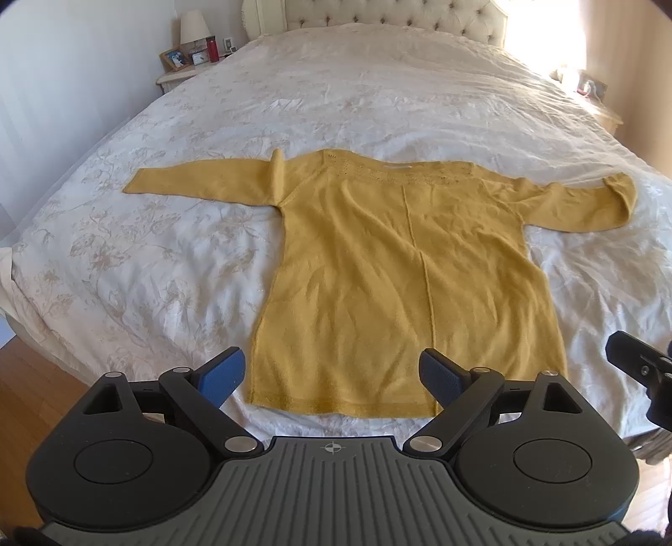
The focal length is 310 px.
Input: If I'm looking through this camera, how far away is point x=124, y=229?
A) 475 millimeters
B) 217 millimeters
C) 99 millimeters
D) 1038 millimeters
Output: A)
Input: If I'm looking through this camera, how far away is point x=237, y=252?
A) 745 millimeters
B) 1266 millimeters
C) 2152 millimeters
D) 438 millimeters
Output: D)
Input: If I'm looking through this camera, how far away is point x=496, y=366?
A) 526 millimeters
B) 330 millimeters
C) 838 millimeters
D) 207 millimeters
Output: B)
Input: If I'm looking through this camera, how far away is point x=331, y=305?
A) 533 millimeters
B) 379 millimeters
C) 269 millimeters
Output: B)
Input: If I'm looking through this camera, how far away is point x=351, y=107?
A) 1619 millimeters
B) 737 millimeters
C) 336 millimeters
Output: B)
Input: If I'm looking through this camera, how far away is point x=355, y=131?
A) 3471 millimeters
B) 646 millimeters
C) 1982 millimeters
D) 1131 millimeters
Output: B)
